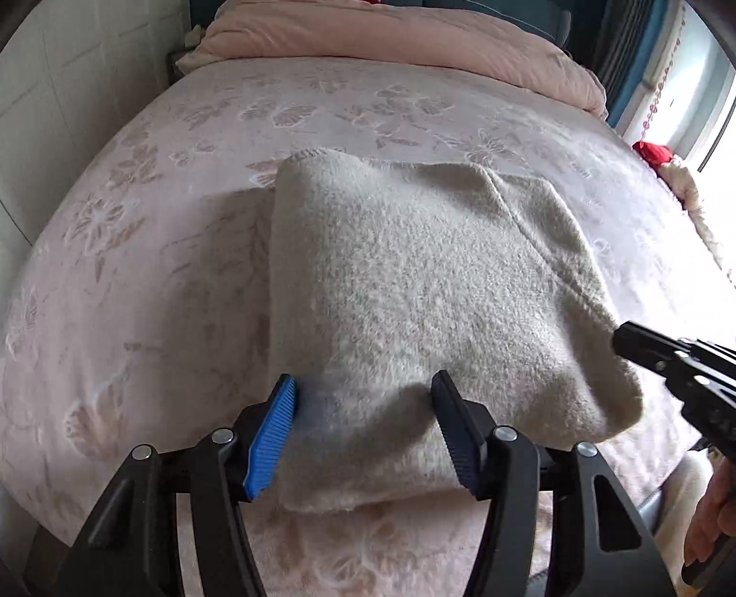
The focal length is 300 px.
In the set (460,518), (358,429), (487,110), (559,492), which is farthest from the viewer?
(487,110)

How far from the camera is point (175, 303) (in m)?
0.18

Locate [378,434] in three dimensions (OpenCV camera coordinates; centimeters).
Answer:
(0.5, 5.5, 11.0)

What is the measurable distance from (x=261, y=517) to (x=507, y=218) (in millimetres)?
254

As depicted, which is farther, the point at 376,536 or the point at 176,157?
the point at 176,157

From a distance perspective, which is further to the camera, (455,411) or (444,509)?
(444,509)

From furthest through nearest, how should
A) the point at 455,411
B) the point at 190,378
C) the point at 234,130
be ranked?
1. the point at 234,130
2. the point at 190,378
3. the point at 455,411

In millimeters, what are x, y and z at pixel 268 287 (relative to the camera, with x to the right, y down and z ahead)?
(-71, -8, 203)

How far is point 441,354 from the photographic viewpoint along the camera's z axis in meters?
0.13

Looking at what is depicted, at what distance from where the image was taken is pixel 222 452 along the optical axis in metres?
0.06

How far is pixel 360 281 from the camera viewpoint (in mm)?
145

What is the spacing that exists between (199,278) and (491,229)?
215 mm

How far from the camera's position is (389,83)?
0.48 metres

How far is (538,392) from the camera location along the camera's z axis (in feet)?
0.42

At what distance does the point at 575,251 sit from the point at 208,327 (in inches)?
10.62

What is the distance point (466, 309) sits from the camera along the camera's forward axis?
0.15 m

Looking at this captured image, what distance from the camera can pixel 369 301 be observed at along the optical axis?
139 millimetres

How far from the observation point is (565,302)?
0.16 m

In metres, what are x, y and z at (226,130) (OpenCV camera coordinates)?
(-0.188, -0.227, 0.316)

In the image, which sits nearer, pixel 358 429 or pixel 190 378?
pixel 358 429

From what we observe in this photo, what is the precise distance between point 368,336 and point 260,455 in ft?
0.23

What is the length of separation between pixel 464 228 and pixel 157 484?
197 millimetres

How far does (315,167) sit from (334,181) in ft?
0.09
